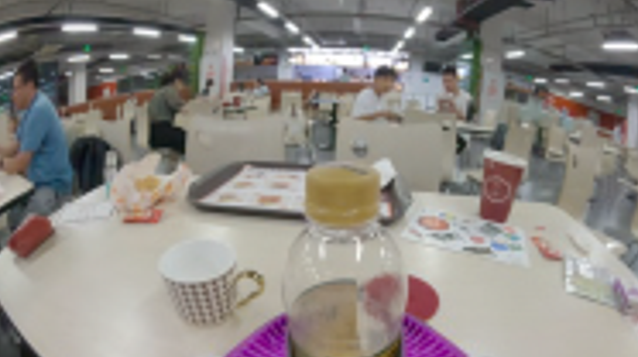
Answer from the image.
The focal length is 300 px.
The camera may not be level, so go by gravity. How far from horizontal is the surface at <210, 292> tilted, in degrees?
86°.

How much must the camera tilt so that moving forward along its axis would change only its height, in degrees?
73°.

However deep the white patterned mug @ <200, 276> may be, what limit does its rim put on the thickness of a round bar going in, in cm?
8 cm.

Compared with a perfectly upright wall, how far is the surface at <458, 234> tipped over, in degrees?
87°.

